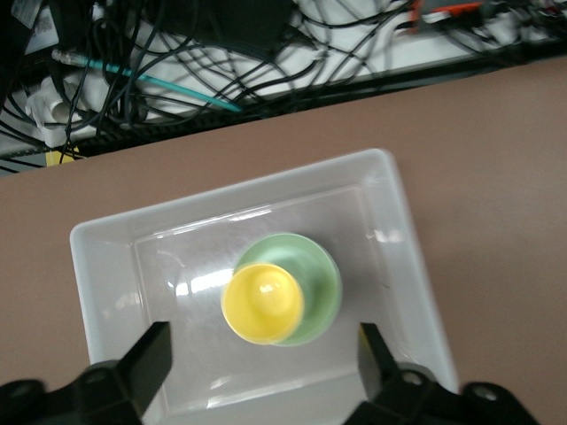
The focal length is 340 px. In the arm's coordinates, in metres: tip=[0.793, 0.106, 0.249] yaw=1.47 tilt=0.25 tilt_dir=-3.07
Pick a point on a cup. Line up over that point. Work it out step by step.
Cup: at (261, 306)
Spot straight below the gripper: (283, 311)
Error right in the image ≈ -0.021 m
Error up in the image ≈ 0.004 m
Image right, in the arm's axes = (cos(yaw), sin(yaw)) = (cos(1.47), sin(1.47)) = (0.101, 0.995)
Image up, in the arm's axes = (-sin(yaw), cos(yaw)) = (-0.995, 0.101)
Move = error right × image right + error up × image up = -0.021 × (0.101, 0.995) + 0.004 × (-0.995, 0.101) = (-0.006, -0.020) m
New position = tip + move = (0.793, 0.106) + (-0.006, -0.020) = (0.787, 0.086) m
Distance to move = √((-0.006)² + (-0.020)²) = 0.021 m
Lined up already (within 0.02 m)? 0.021 ≥ 0.02, so no
